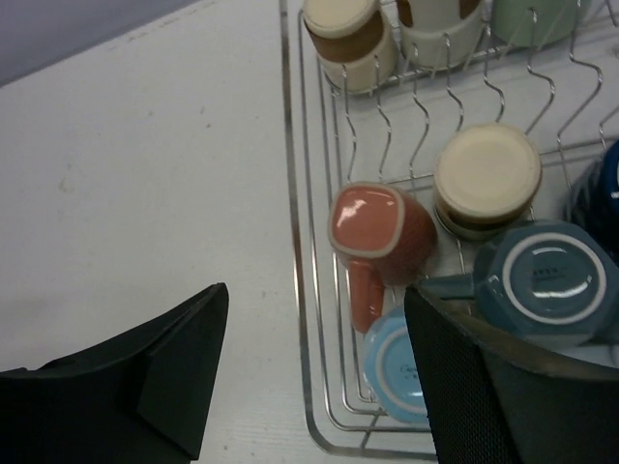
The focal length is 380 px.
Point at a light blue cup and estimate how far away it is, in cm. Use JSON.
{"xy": [390, 367], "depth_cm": 21.5}
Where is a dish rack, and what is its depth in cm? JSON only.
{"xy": [385, 134], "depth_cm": 39.3}
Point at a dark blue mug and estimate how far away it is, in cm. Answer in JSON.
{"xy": [592, 208], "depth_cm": 23.9}
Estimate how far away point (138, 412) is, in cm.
7.5
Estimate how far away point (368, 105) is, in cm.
40.7
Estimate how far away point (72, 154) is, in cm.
57.4
